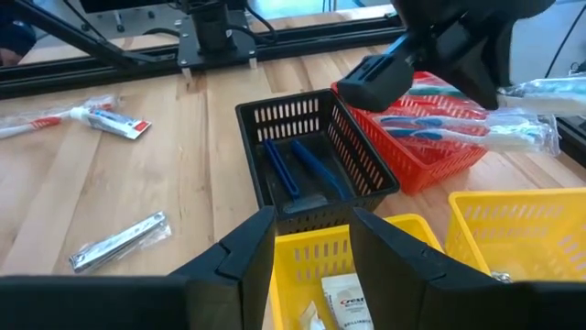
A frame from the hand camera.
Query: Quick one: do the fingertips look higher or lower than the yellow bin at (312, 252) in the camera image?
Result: higher
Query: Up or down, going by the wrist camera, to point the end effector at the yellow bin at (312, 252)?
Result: down
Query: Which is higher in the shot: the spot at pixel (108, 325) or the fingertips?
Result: the fingertips
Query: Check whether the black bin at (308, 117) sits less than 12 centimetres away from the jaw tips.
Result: no
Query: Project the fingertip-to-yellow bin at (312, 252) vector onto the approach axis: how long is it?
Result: 8.1 centimetres
